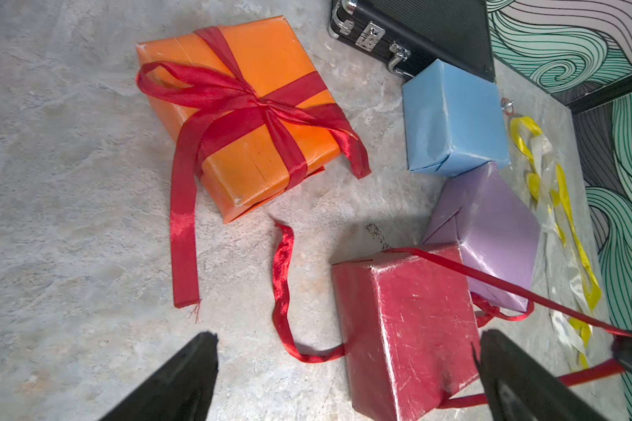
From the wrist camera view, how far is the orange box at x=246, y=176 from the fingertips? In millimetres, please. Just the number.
150
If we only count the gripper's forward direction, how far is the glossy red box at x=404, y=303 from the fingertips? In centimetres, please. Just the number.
12.0
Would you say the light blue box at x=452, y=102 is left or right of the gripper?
right
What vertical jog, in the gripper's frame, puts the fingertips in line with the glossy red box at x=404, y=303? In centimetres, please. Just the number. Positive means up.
-12.0
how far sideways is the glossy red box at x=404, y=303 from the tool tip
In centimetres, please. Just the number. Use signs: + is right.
+5.5
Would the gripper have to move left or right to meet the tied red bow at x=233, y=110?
left
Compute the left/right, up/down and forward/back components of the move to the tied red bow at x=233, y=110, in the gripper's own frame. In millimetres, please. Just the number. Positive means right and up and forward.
[-92, +44, +155]
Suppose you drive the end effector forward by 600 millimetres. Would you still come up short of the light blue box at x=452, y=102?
Nope
